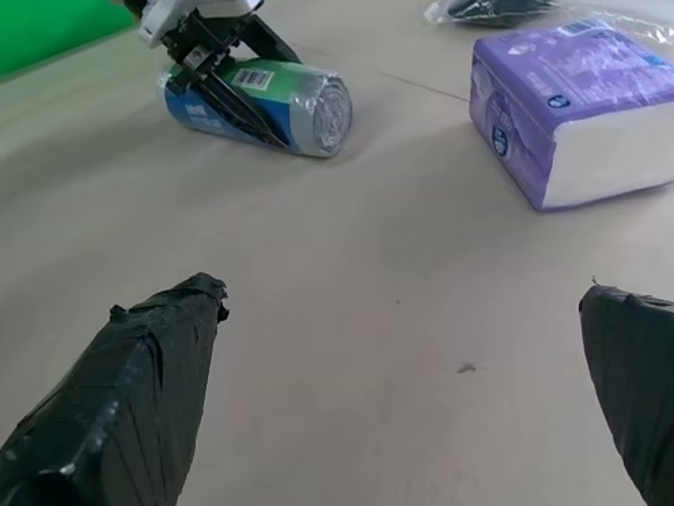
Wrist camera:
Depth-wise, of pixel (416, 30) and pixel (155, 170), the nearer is pixel (155, 170).
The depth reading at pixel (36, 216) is 36.6 cm.
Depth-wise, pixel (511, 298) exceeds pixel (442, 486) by 6.7 cm.
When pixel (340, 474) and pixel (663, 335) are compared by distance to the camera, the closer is pixel (663, 335).
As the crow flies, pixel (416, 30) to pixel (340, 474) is 45.2 cm.
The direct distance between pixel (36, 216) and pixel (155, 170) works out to 8.6 cm.
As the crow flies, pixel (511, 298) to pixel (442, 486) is 10.5 cm.
